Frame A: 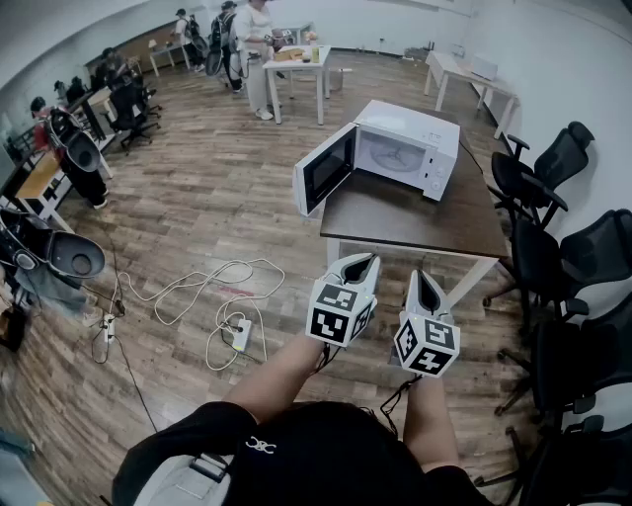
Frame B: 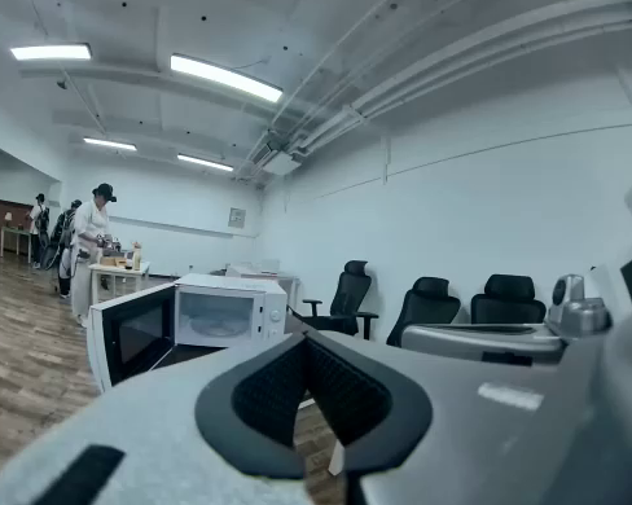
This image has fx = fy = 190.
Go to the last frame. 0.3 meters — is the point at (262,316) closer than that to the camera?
No

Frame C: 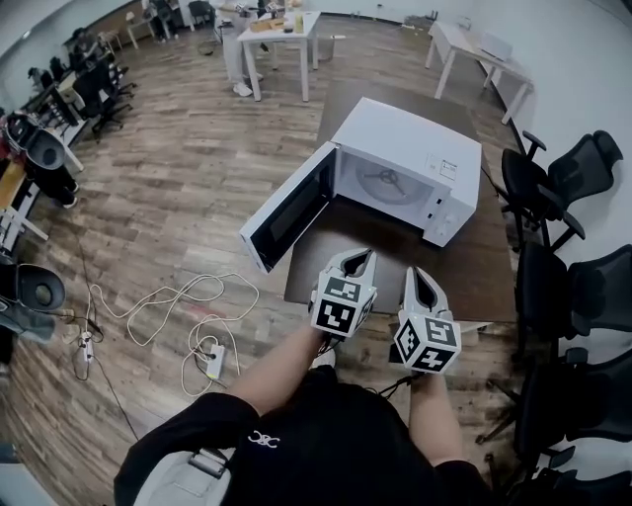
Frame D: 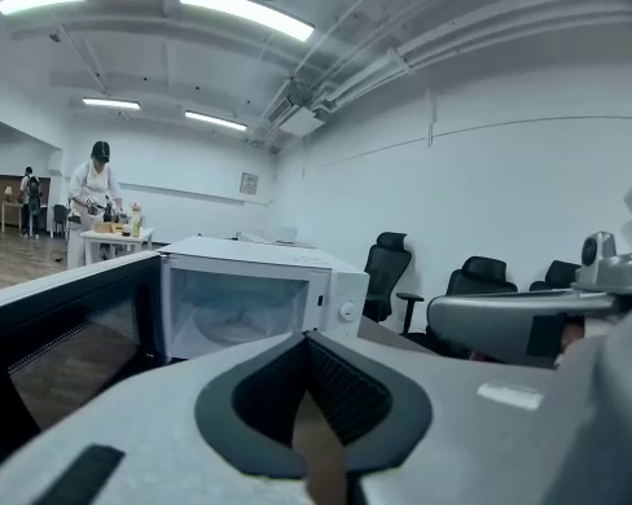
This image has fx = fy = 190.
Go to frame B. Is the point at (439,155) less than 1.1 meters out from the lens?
No

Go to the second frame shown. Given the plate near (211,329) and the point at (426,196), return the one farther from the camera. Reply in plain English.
The point at (426,196).

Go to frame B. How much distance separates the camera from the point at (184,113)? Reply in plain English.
It's about 2.65 meters away.

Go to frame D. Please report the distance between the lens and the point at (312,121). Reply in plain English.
It's about 2.87 meters away.

